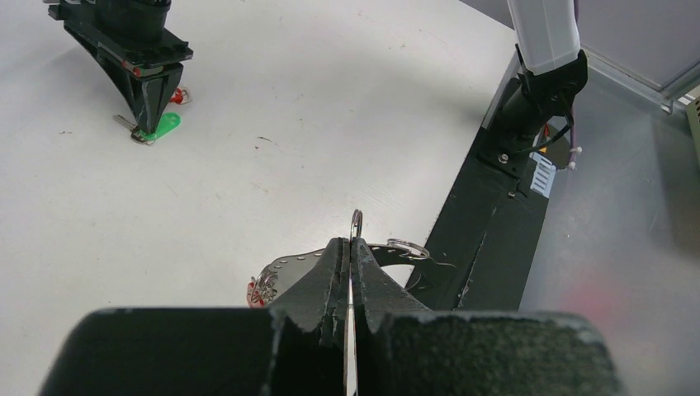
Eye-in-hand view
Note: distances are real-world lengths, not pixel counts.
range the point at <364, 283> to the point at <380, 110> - 43.4 centimeters
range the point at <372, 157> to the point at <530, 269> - 23.7 centimeters
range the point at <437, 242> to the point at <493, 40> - 43.2 centimeters
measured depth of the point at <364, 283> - 9.3 centimeters
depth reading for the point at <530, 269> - 43.2 centimeters
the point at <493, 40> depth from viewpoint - 63.9 centimeters
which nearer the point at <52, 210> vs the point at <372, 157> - The point at <52, 210>
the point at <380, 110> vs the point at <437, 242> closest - The point at <437, 242>
